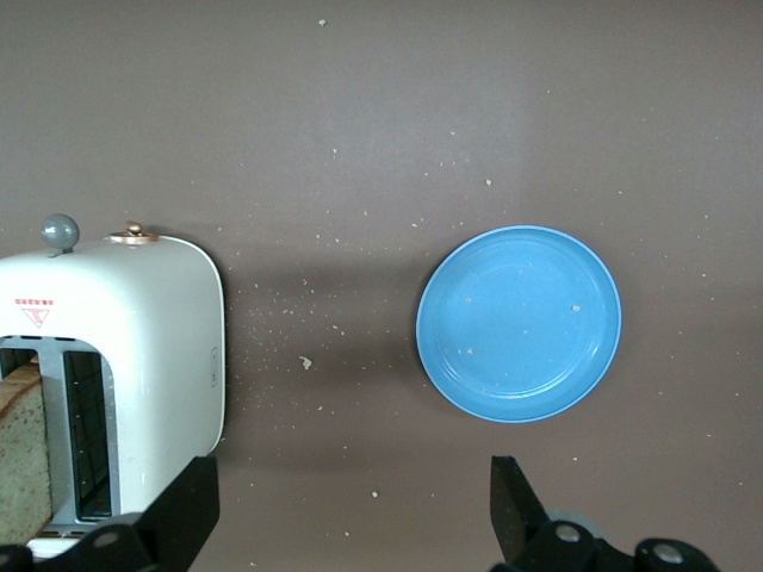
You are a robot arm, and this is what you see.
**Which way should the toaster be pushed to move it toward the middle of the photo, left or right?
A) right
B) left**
A) right

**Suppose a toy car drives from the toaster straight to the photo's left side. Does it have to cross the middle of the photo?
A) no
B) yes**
A) no

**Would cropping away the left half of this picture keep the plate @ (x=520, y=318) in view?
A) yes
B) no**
A) yes

